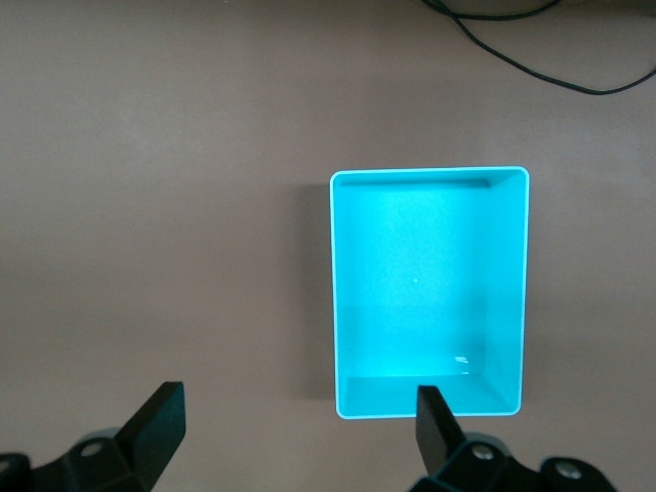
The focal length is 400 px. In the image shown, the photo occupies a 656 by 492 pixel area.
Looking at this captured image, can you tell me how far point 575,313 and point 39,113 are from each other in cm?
83.9

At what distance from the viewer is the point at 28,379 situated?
2.002 feet

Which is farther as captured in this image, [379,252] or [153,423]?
[379,252]

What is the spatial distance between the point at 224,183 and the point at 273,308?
19.5 cm

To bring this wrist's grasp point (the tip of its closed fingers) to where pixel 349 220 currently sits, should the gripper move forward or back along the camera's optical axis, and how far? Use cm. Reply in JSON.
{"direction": "forward", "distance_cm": 41.8}

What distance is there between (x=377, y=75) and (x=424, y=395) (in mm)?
510

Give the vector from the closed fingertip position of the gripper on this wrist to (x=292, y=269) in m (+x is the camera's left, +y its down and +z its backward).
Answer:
(0.044, -0.028, -0.424)

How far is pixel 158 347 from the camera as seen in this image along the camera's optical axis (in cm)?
60.3

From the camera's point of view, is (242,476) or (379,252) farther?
(242,476)

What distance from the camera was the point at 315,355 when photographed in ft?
1.979

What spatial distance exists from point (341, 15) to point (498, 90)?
0.243 m

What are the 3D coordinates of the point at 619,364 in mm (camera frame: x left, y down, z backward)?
(-443, 179, -601)

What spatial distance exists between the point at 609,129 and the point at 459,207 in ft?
0.779

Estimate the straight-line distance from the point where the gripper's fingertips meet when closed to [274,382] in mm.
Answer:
475

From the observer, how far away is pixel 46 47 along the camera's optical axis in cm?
55.1

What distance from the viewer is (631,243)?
57.9 cm

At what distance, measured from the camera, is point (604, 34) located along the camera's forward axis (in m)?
0.544

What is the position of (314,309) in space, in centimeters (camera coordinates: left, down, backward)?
(2.4, 9.2, -59.5)

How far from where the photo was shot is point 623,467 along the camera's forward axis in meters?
0.621

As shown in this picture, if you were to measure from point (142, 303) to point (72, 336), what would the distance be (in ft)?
0.407

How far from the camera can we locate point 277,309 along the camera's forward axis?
1.952 feet

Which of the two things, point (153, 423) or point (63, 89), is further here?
point (63, 89)

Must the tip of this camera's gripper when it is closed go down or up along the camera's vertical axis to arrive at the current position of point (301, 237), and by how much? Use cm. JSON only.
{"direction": "up", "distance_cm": 7.5}

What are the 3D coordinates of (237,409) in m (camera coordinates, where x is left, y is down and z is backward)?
(0.144, 0.252, -0.614)

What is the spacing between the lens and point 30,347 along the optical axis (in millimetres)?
604
